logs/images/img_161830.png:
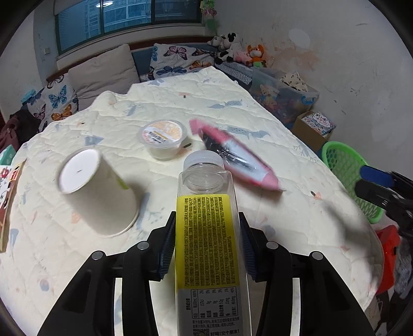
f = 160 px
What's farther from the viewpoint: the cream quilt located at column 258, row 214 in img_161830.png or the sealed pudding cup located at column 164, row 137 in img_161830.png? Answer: sealed pudding cup
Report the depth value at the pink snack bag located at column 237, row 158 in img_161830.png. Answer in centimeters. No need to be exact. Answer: 15
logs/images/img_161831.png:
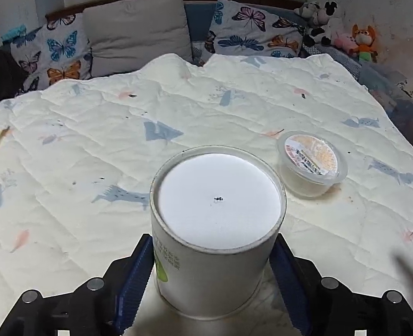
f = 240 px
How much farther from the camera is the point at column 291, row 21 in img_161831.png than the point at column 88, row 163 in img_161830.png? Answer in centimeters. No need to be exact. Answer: 119
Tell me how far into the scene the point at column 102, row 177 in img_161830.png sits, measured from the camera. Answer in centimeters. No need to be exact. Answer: 11
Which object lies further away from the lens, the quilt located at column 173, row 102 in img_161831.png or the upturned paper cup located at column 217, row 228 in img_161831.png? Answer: quilt
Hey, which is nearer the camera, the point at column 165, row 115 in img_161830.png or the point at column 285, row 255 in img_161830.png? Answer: point at column 285, row 255 in img_161830.png
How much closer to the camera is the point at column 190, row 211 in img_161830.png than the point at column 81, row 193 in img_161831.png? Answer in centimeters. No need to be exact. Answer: 10
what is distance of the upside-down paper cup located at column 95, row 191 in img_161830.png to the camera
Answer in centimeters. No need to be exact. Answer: 10
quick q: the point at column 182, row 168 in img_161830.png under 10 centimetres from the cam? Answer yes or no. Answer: no
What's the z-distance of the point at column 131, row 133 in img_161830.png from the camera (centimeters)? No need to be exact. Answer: 26
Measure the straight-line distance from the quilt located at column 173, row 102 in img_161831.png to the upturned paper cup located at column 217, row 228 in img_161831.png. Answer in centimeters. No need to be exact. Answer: 26
